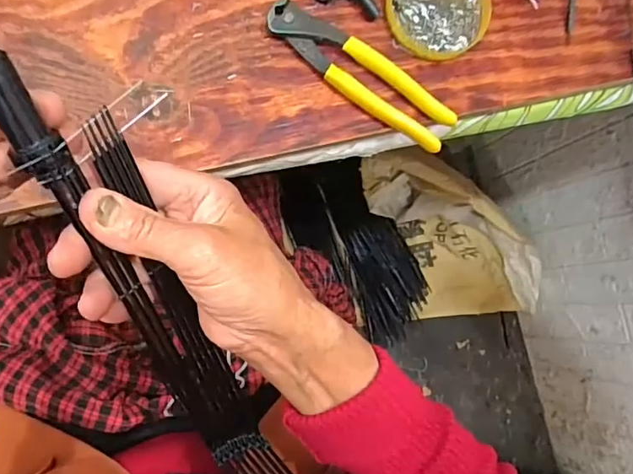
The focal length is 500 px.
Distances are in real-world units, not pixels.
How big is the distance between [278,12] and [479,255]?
90.4cm

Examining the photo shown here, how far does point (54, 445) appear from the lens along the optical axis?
0.40 meters

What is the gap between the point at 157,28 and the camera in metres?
0.39

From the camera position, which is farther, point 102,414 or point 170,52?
point 102,414

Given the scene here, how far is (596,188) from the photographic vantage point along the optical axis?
1.02 m

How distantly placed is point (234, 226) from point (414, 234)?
103.2cm

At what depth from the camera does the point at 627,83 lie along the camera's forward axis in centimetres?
49.6

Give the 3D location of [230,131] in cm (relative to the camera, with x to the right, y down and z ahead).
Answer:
(-6.8, -7.9, 38.8)

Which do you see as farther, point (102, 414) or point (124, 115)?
point (102, 414)

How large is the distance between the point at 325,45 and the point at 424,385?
0.96m

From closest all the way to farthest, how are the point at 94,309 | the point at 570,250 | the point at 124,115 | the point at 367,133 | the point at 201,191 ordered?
the point at 94,309
the point at 201,191
the point at 124,115
the point at 367,133
the point at 570,250

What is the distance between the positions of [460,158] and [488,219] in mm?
315

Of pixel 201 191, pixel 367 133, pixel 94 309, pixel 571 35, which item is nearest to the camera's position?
pixel 94 309

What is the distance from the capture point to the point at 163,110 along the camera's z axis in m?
0.38

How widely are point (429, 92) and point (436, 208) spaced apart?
2.575 ft

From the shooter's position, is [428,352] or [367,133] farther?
[428,352]

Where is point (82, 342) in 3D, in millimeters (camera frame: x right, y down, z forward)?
(-230, 103, 458)

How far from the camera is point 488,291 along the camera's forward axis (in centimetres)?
120.5

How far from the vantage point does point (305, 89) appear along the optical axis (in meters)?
0.41

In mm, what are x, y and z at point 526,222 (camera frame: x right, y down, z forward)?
(463, -25, 1214)

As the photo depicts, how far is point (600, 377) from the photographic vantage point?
107.0cm

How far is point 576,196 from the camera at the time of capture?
1064 mm

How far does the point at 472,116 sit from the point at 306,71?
147 millimetres
